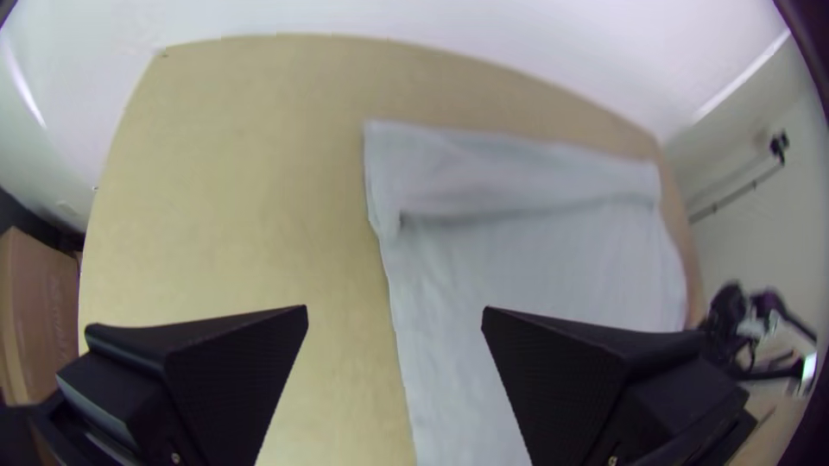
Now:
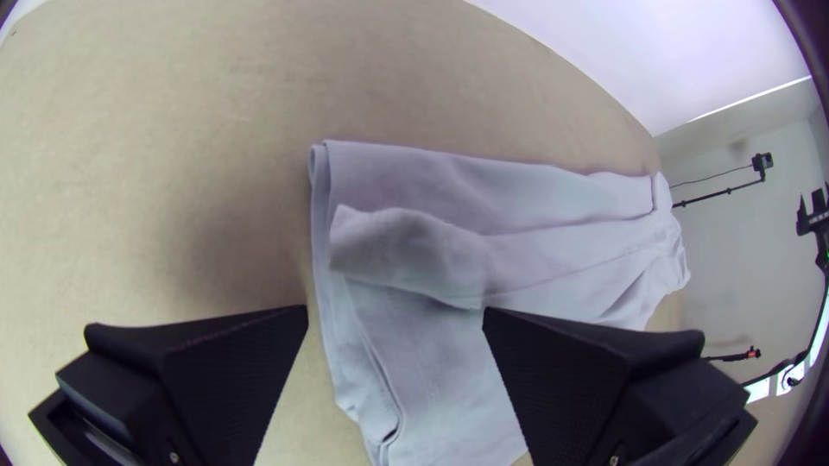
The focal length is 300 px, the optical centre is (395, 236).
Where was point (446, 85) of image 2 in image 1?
[431, 104]
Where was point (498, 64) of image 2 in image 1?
[469, 91]
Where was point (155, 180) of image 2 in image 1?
[298, 134]
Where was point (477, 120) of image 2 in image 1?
[449, 119]
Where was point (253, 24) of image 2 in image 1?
[335, 79]
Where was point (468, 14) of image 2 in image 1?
[451, 64]
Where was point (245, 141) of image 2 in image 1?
[337, 124]
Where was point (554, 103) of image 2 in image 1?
[516, 109]
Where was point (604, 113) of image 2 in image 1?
[577, 116]
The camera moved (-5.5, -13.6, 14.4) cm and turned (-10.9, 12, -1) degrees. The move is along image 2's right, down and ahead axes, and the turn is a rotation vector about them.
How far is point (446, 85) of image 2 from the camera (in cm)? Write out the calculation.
Match in image 1: (431, 104)
Lens distortion: too large to triangulate
Estimated depth ≈ 17.6 cm
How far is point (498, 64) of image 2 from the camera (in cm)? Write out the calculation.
Match in image 1: (469, 91)
Lens distortion: too large to triangulate
Estimated depth ≈ 21.3 cm
